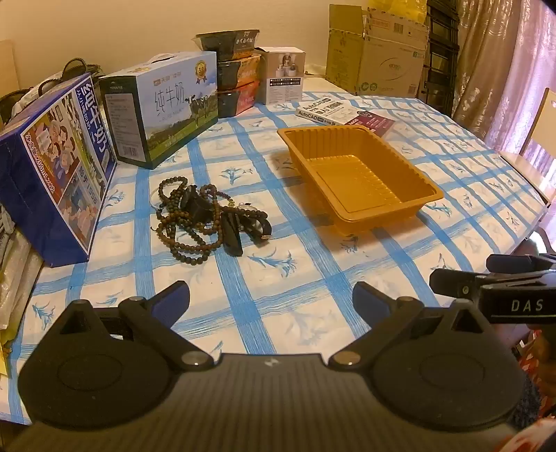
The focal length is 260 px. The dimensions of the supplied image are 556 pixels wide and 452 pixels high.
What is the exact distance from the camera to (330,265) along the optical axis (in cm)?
32.6

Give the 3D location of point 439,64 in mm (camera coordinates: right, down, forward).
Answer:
(1192, -1099, 1299)

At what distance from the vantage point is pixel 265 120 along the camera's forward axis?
25.88 inches

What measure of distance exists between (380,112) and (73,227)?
2.976ft

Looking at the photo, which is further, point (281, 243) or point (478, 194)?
point (478, 194)

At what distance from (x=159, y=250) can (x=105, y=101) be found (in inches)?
13.38

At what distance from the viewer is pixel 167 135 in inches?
19.03

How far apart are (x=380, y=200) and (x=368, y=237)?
104mm

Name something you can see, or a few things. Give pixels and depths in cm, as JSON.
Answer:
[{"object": "small white box", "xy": [283, 75], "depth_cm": 70.4}, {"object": "wristwatch", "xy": [253, 216], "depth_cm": 35.3}, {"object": "empty orange plastic tray", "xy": [357, 173], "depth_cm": 49.2}]

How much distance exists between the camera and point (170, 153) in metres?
0.512

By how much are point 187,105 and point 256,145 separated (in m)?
0.180

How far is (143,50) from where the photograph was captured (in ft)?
2.995

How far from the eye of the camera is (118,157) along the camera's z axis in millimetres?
496

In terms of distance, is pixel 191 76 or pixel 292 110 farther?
pixel 292 110

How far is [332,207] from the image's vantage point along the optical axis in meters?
0.323

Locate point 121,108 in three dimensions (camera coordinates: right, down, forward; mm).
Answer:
(-282, -210, 398)

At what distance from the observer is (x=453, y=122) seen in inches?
34.04

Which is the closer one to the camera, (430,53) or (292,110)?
(292,110)
